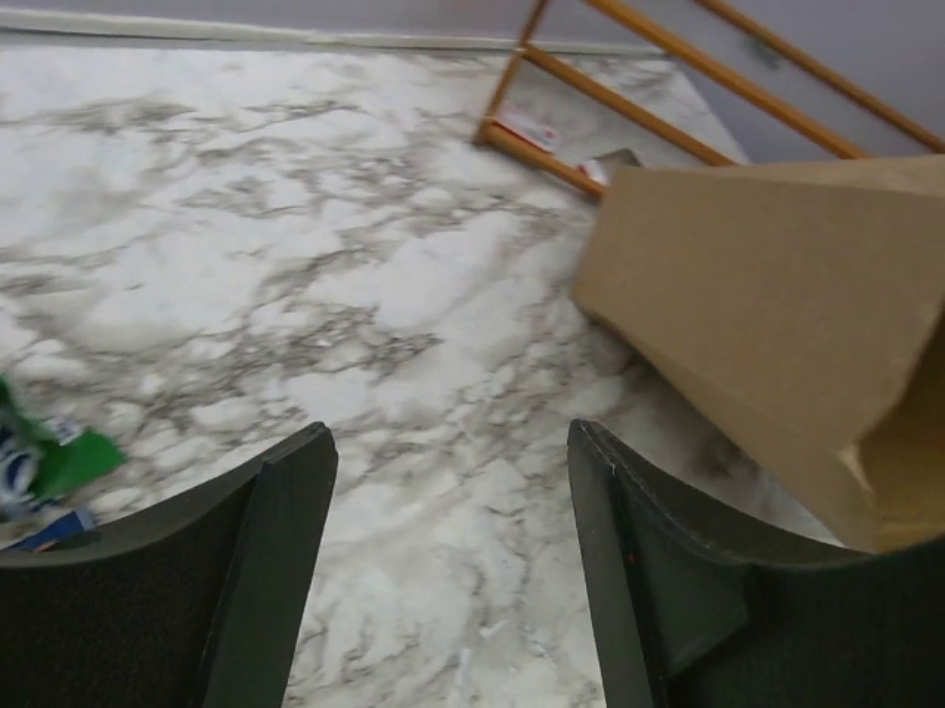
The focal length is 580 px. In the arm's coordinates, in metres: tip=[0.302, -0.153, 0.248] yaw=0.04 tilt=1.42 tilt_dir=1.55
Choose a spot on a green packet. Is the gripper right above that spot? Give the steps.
Green packet: pixel (50, 456)
Going straight down, the gripper lands at: (319, 586)
Error right in the image ≈ -0.143 m
Error up in the image ≈ 0.047 m
Image right, in the arm's axes = (cos(yaw), sin(yaw)) = (cos(0.04), sin(0.04)) = (0.999, 0.040)
Image up, in the arm's axes = (-sin(yaw), cos(yaw)) = (-0.040, 0.999)
Move = error right × image right + error up × image up = -0.143 × (0.999, 0.040) + 0.047 × (-0.040, 0.999) = (-0.145, 0.041) m
Goal = tip + move = (0.302, -0.153) + (-0.145, 0.041) = (0.157, -0.112) m
Distance to move = √((-0.145)² + 0.041²) = 0.151 m
Lined up (within 0.02 m)? 0.151 ≥ 0.02, so no
